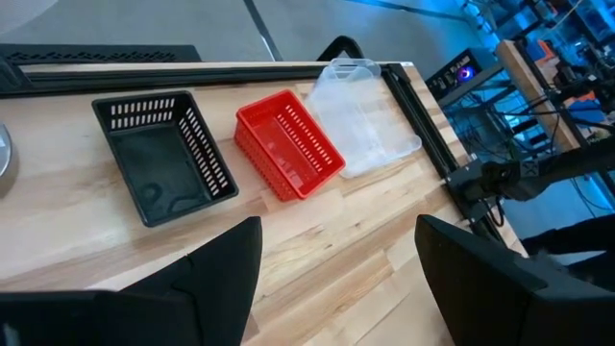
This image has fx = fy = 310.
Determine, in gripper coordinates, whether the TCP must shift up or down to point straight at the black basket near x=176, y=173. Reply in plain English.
To aim directly at the black basket near x=176, y=173, the end effector must shift, in its own frame, down.
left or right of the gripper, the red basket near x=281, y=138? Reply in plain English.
The side of the gripper that the red basket near x=281, y=138 is on is the left.
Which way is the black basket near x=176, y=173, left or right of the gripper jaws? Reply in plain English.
In this image, the black basket near x=176, y=173 sits on the gripper's left.
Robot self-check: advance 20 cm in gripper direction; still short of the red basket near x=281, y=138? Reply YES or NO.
YES
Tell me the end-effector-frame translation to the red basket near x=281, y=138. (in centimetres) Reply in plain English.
Measured from the fingertips in the gripper's frame, the red basket near x=281, y=138 lies 6.1 cm left, 6.4 cm down and 41.7 cm forward.
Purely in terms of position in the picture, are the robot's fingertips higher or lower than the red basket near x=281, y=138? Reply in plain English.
The robot's fingertips are lower in the picture.
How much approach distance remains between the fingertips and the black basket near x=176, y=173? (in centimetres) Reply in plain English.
To be level with the black basket near x=176, y=173, the gripper must still advance 28.7 cm.
